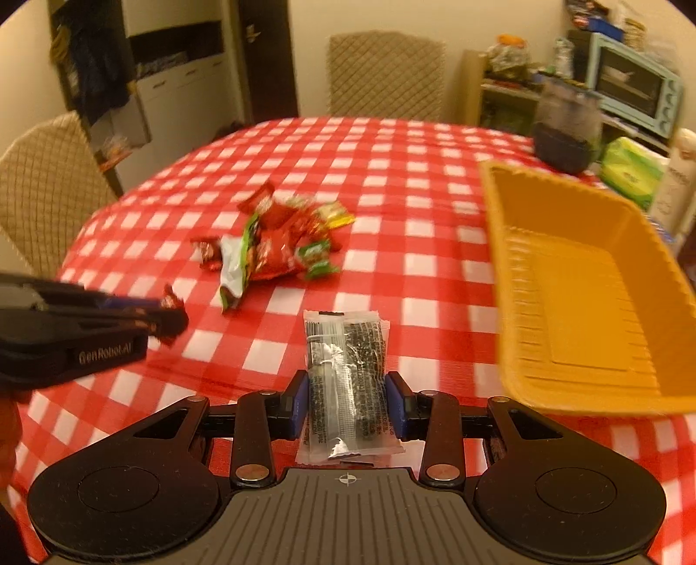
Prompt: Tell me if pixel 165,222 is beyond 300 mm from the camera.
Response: Yes.

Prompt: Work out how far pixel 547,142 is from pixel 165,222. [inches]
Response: About 23.7 in.

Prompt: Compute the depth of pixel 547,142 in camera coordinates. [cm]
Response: About 42.9 cm.

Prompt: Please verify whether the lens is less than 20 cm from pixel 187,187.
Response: No.

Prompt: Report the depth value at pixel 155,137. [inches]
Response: About 71.5 in.

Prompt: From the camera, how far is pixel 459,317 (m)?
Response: About 0.246 m.

